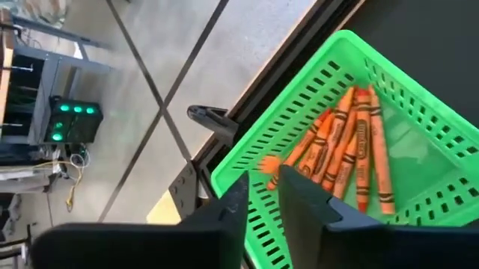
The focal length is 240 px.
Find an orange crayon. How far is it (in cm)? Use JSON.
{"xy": [379, 152], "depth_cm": 16.6}
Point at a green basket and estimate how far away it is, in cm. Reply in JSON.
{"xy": [443, 208], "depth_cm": 13.5}
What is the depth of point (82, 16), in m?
3.190
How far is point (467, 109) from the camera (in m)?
0.145
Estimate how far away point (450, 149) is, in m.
0.134
